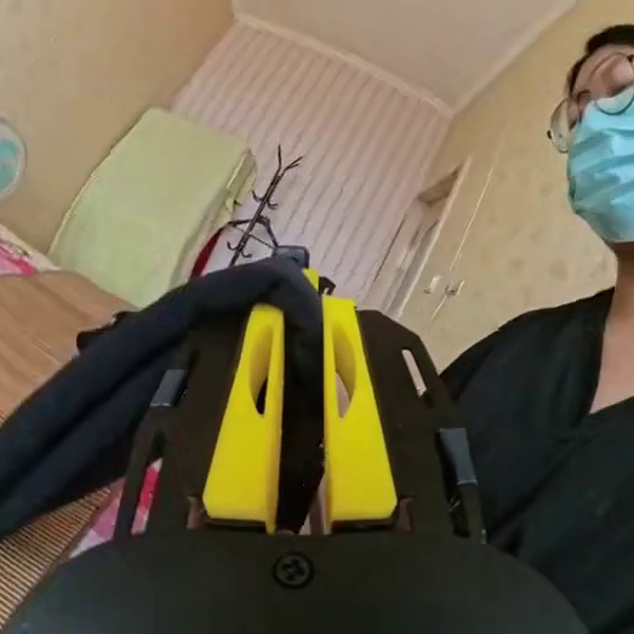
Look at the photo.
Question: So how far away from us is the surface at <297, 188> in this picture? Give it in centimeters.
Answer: 252 centimeters from the camera.

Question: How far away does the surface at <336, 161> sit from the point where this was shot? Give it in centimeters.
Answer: 253 centimeters from the camera.

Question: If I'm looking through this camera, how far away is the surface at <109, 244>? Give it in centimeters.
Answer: 196 centimeters from the camera.

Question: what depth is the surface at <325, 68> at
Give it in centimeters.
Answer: 241 centimeters, roughly.

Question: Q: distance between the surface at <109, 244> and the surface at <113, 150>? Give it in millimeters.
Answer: I'd say 658 millimeters.

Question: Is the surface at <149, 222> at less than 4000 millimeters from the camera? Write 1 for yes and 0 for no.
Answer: 1

